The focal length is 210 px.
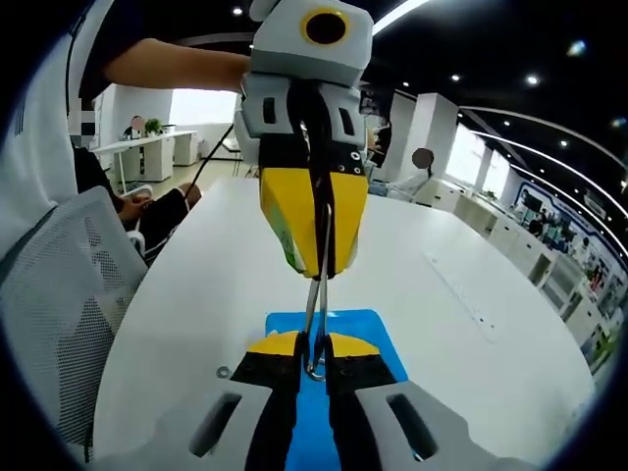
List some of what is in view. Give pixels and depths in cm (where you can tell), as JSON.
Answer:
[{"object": "mesh chair", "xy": [70, 324]}, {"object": "container", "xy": [365, 332], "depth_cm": 21.8}]

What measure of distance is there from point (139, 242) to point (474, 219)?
3.549 m

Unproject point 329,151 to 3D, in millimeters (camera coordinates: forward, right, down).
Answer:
(101, 7, -46)

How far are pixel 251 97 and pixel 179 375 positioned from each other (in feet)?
0.811

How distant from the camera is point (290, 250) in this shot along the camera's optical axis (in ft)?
0.300

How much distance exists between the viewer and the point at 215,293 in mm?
254

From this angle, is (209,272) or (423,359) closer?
(423,359)

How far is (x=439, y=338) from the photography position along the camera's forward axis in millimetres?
252

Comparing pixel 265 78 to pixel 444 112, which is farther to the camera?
pixel 444 112

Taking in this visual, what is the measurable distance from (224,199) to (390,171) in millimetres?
4471

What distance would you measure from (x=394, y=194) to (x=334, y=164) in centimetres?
210.1

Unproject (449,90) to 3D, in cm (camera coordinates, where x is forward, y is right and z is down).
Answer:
(264.3, 266.5, -297.5)

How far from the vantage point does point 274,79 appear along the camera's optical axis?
0.103m

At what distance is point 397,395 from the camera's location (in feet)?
0.165

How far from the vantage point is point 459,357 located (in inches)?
8.57

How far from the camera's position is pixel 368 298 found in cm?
30.9

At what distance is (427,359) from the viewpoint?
21.7cm
